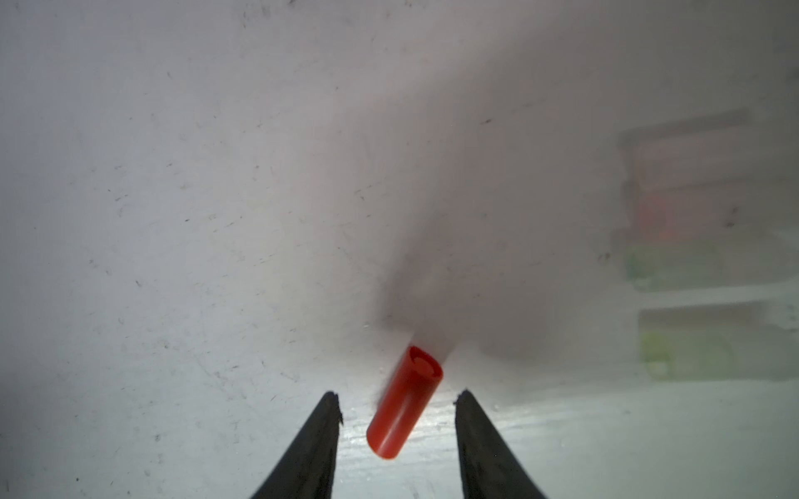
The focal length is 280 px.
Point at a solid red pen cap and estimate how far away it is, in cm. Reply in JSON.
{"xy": [417, 376], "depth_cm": 10.9}
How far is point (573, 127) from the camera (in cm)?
10.0
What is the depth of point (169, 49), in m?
0.134
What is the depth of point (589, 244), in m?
0.102
